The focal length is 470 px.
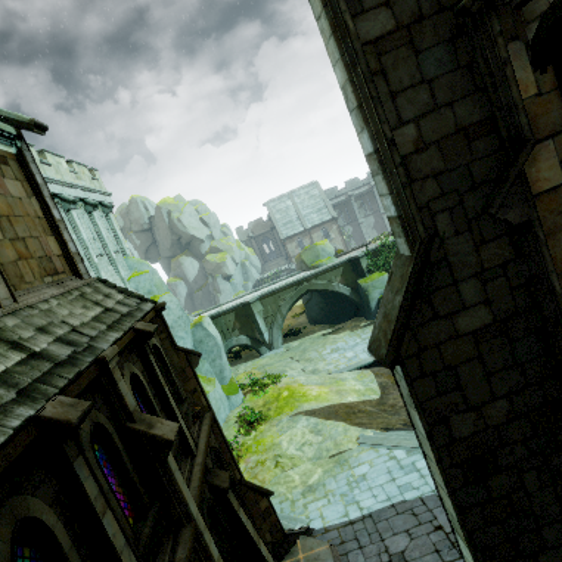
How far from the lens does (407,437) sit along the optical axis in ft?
63.4

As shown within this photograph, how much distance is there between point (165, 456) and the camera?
819 centimetres

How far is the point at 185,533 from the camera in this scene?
816 cm

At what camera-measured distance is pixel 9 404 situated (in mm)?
5350

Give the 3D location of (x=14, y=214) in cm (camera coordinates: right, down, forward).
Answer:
(-586, -143, 1004)

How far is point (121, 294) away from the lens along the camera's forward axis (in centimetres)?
1273

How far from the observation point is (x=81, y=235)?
21400 millimetres

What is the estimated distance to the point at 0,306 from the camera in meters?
7.75

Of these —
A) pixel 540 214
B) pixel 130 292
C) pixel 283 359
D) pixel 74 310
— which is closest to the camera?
pixel 540 214

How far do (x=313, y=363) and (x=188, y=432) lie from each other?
71.3ft

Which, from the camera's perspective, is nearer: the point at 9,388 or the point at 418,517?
the point at 9,388

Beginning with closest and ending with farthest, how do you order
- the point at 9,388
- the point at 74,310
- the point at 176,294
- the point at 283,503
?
1. the point at 9,388
2. the point at 74,310
3. the point at 283,503
4. the point at 176,294

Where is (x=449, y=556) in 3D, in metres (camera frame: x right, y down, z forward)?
(4.62, 7.65, 12.98)

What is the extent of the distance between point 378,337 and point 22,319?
6166 millimetres

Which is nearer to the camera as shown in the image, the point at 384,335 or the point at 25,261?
the point at 384,335

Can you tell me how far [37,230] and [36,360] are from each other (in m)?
5.21

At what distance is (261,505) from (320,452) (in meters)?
6.45

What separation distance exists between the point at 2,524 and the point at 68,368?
2.82m

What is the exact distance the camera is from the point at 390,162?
7.49 meters

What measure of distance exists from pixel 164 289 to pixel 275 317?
1219cm

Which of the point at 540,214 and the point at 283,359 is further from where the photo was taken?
the point at 283,359

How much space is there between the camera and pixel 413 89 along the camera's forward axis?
7.30 metres

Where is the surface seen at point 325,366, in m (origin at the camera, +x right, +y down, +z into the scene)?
(2.84, 5.73, 31.09)
